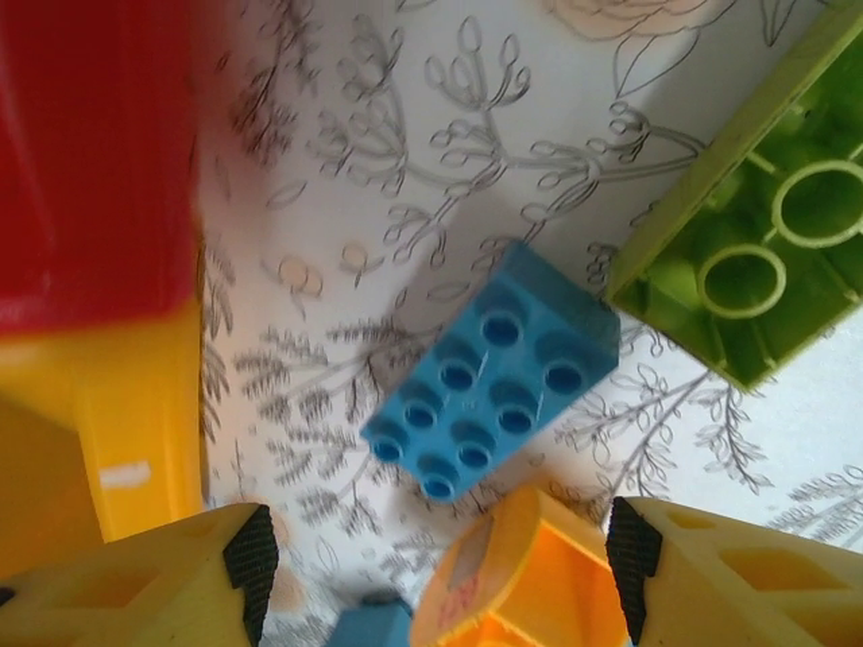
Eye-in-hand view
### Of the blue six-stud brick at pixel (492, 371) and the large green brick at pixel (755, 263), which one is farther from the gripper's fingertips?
The large green brick.

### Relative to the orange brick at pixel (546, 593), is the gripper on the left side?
Yes.

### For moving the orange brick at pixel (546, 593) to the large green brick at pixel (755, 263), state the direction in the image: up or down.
Up.

